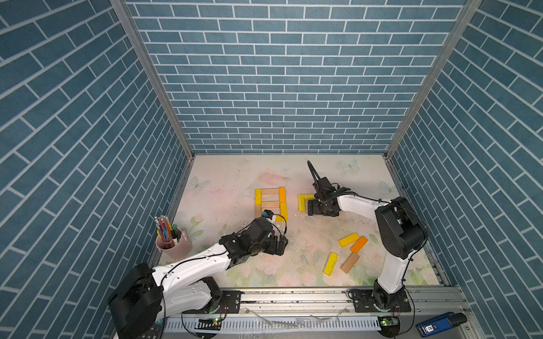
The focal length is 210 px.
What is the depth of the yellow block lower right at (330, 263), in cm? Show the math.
Edges: (326, 274), (334, 252)
Physical size ≈ 9.0 cm
Size in pixels = sqrt((334 - 326)^2 + (274 - 252)^2) = 23 px
Distance = focal length * physical size / size in pixels = 210 * 9.0 / 23 = 82.2 cm
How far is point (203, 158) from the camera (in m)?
1.22
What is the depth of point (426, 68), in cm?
89.3
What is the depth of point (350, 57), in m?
0.85
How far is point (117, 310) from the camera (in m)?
0.42
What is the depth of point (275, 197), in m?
1.04
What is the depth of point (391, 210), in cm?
55.6
